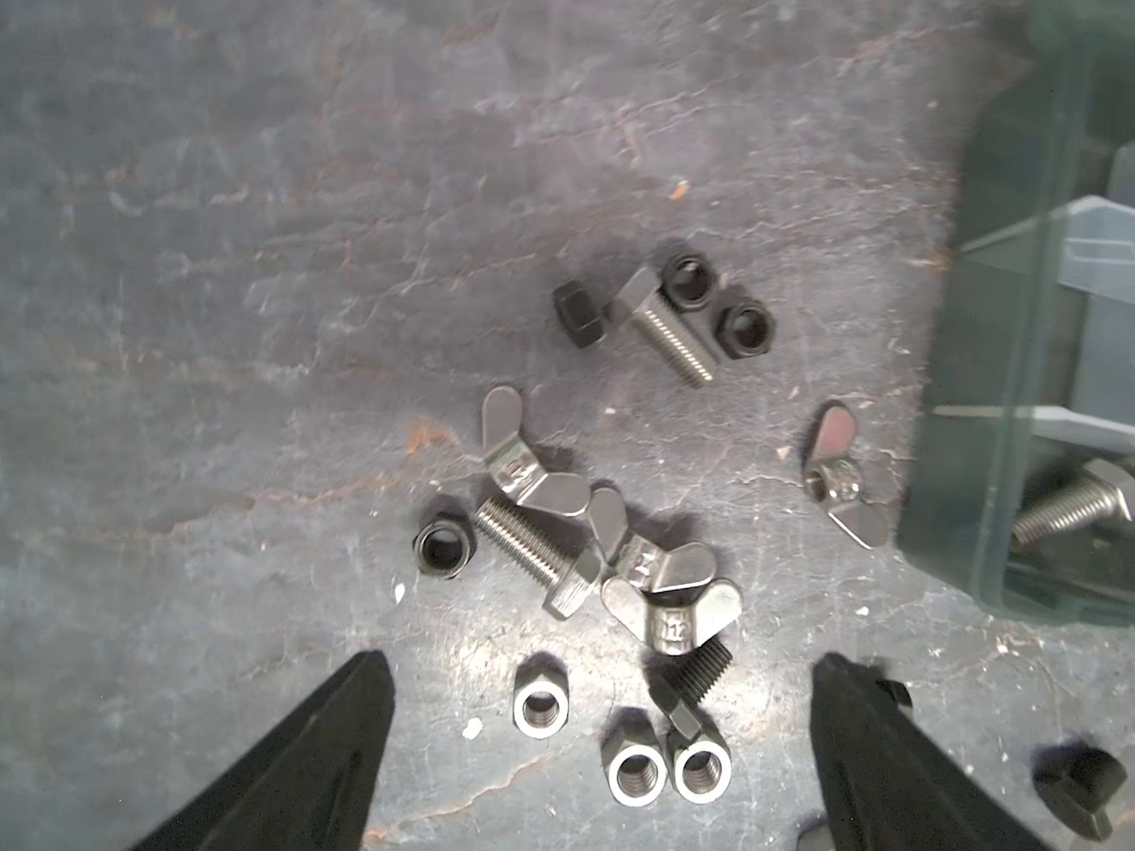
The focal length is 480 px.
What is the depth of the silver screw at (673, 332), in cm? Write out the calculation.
Physical span ≈ 4.9 cm
Opposite edges: (625, 284), (715, 374)
Apparent span = √((715 - 625)² + (374 - 284)²) = 127 px
Depth = focal length · physical span / apparent span = 480 · 4.9 / 127 = 18.5 cm
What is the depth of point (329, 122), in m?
0.182
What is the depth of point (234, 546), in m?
0.182
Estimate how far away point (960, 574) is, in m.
0.173
